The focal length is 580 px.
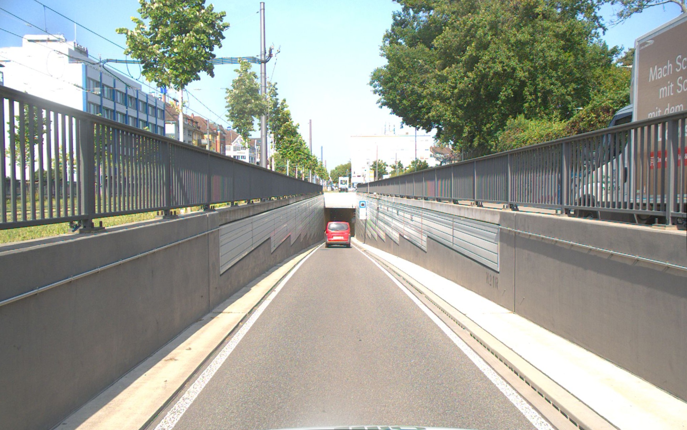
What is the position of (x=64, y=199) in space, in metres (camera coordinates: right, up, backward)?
(-2.29, 0.09, -4.65)

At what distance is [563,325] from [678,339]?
8.10 feet

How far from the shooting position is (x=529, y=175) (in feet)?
30.2

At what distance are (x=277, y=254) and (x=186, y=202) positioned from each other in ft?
36.7

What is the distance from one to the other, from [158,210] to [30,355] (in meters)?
3.46

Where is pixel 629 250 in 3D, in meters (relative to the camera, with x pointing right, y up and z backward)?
(2.78, -0.36, -5.71)

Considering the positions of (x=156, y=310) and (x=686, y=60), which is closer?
(x=156, y=310)

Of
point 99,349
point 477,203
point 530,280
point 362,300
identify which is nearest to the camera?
point 99,349

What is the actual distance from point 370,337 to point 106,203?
12.0 ft

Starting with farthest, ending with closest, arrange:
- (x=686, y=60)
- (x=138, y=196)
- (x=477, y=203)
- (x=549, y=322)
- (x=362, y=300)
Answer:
(x=477, y=203) → (x=362, y=300) → (x=549, y=322) → (x=686, y=60) → (x=138, y=196)

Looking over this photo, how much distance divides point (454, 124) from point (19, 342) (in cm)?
3968

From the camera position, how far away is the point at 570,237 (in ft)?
23.5

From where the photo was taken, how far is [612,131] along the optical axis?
6450 millimetres

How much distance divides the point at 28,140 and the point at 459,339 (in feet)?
17.7

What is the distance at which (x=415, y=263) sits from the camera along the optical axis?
20706 millimetres

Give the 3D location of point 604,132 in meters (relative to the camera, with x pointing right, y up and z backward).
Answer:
(2.90, 0.86, -6.56)

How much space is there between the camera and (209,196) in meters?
10.0

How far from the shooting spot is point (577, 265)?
6.93 metres

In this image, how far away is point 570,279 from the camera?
7.14 meters

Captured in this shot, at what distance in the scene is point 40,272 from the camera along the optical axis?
3.80 metres

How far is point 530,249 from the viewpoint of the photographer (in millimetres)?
8589

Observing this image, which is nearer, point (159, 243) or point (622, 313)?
point (622, 313)

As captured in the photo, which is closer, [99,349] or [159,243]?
[99,349]
